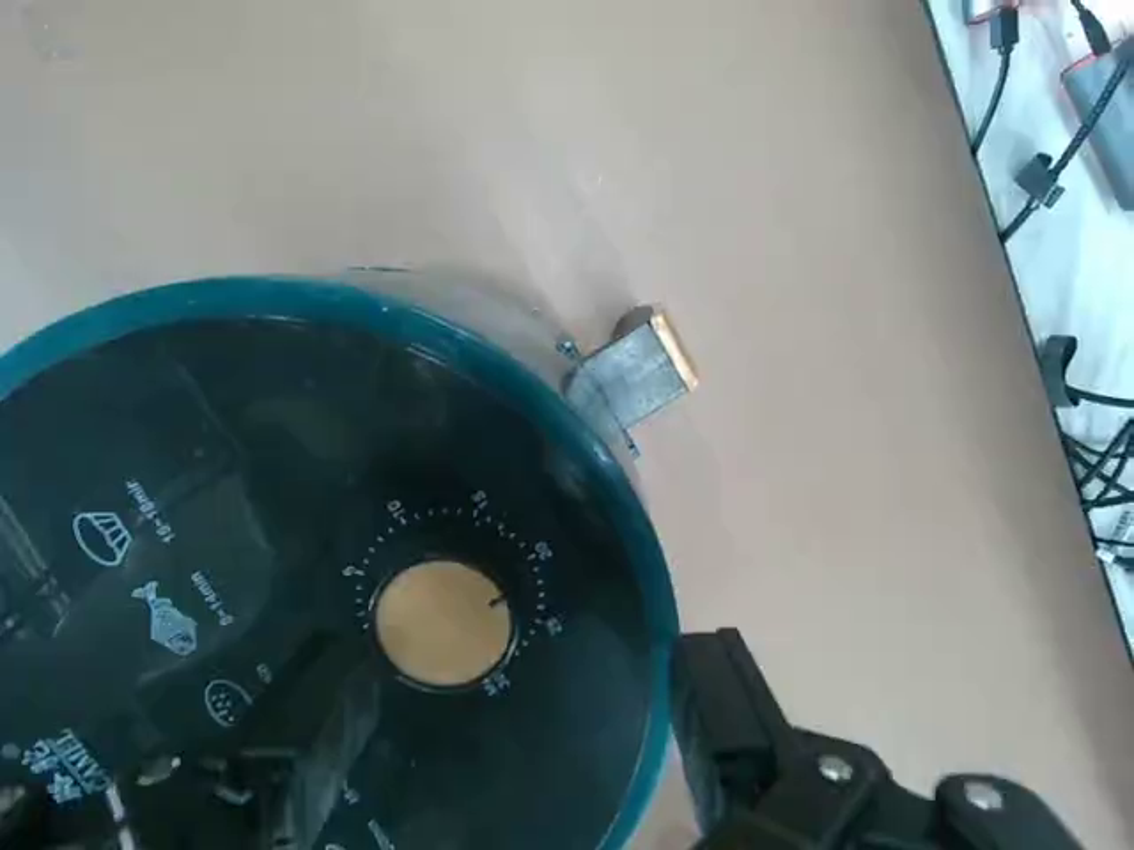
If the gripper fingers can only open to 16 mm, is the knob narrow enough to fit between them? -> no
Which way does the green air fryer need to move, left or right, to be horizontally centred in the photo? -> right
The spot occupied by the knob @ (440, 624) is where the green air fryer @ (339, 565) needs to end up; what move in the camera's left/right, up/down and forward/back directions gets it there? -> right by 28 mm, down by 10 mm, back by 16 mm
